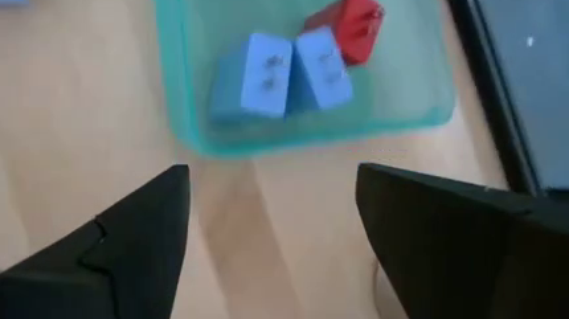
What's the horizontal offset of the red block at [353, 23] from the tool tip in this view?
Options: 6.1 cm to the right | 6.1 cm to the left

6.1 cm to the right

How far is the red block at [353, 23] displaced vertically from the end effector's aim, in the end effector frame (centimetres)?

1.3 cm up

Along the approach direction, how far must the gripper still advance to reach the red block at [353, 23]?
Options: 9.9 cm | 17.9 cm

17.9 cm

